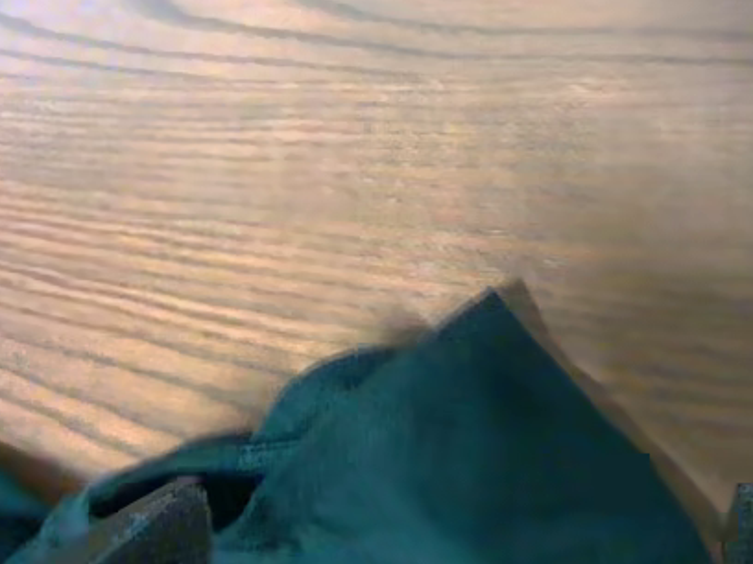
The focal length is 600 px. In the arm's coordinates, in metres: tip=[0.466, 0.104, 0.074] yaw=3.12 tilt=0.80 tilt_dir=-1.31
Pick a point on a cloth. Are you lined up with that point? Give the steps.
Cloth: pixel (445, 513)
Where the gripper would land if lowered straight down: (546, 523)
Gap right in the picture ≈ -0.029 m
Gap up in the picture ≈ 0.002 m
Picture right, in the arm's axes = (cos(yaw), sin(yaw)) = (cos(3.12), sin(3.12)) = (-1.000, 0.022)
Picture up, in the arm's axes = (-sin(yaw), cos(yaw)) = (-0.022, -1.000)
Move = gap right × picture right + gap up × picture up = -0.029 × (-1.000, 0.022) + 0.002 × (-0.022, -1.000) = (0.029, -0.003) m
Target = tip + move = (0.466, 0.104) + (0.029, -0.003) = (0.495, 0.101) m
Length of the move = √(0.029² + (-0.003)²) = 0.029 m
Lined up (within 0.02 m)? 0.029 ≥ 0.02, so no
